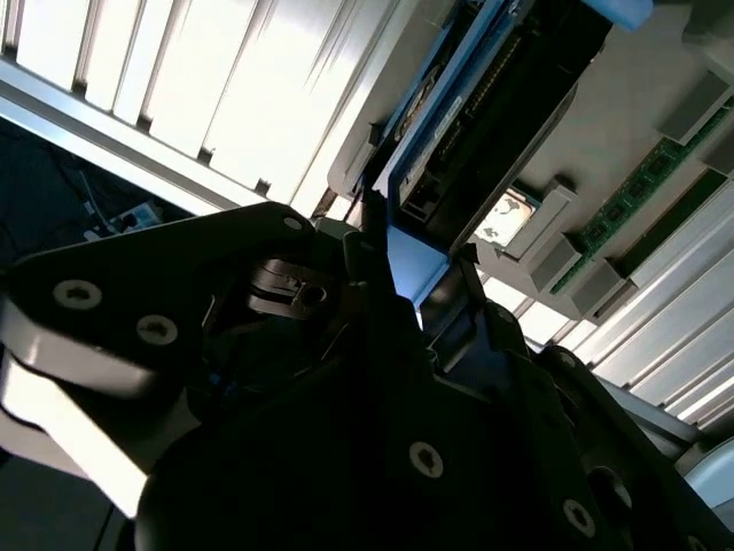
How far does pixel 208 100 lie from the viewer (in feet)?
0.865

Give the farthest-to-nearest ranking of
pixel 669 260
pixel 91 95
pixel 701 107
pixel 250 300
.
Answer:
pixel 669 260
pixel 91 95
pixel 701 107
pixel 250 300

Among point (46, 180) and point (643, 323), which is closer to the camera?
point (643, 323)

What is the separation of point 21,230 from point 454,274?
1.496 meters

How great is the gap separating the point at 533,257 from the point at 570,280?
0.087 ft

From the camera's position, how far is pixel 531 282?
0.989 feet

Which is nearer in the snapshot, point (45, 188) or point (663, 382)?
point (663, 382)

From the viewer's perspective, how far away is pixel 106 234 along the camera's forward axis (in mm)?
1240

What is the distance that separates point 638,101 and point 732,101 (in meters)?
0.041

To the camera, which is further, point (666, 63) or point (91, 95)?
point (91, 95)

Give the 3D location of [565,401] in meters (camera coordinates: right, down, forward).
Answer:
(0.049, 0.031, 0.110)

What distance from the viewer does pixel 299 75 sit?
25.4 centimetres

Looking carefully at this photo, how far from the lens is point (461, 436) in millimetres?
79

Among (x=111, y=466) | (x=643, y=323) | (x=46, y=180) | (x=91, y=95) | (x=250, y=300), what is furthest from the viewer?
(x=46, y=180)

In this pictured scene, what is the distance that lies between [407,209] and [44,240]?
57.44 inches

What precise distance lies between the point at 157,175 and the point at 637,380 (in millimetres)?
382

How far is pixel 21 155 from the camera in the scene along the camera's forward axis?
1.151 meters

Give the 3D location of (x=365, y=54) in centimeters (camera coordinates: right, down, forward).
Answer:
(0.0, -11.9, 24.7)

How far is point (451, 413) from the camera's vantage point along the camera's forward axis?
0.083 meters

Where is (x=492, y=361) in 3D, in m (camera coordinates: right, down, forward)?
(0.029, 0.020, 0.103)

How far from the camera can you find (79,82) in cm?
26.3

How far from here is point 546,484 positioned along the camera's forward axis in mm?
69

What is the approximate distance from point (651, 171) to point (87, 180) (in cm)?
129.6
